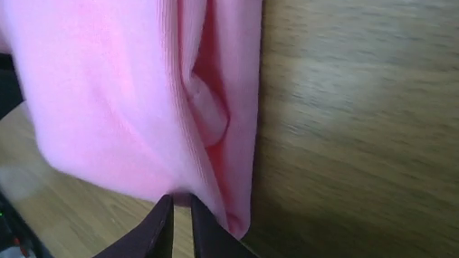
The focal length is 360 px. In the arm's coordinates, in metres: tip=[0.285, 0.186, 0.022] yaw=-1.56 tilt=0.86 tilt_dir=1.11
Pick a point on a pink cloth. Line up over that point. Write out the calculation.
Pink cloth: at (130, 34)
Spot straight below the gripper: (190, 197)
Error right in the picture ≈ -0.002 m
Error up in the picture ≈ 0.069 m
Picture right, in the arm's axes = (cos(yaw), sin(yaw)) = (cos(-1.56), sin(-1.56)) = (0.011, -1.000)
Picture up, in the arm's axes = (-sin(yaw), cos(yaw)) = (1.000, 0.011)
Move = error right × picture right + error up × picture up = -0.002 × (0.011, -1.000) + 0.069 × (1.000, 0.011) = (0.069, 0.003) m
Goal = tip + move = (0.285, 0.186) + (0.069, 0.003) = (0.354, 0.189) m
Distance to move = √(0.069² + 0.003²) = 0.069 m
Lined up to begin with (within 0.02 m)? 0.069 ≥ 0.02, so no
